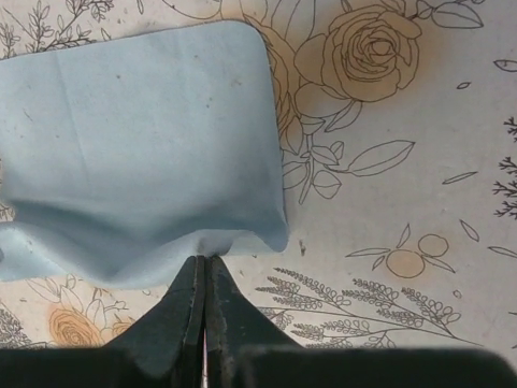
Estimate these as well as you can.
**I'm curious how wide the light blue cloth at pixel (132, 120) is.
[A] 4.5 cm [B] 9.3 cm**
[B]

